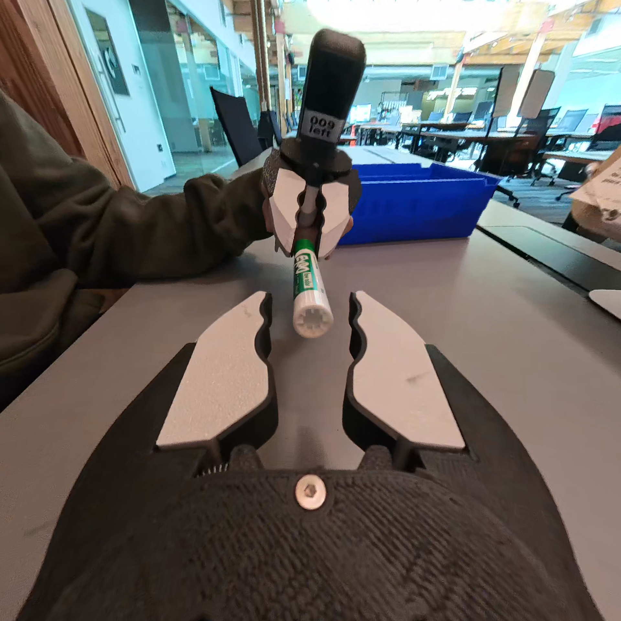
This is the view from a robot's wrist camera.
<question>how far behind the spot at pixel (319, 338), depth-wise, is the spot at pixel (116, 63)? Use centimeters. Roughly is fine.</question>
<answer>321 cm</answer>
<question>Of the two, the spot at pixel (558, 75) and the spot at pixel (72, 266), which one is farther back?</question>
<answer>the spot at pixel (558, 75)</answer>
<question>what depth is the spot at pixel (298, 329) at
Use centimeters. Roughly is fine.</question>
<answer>13 cm</answer>
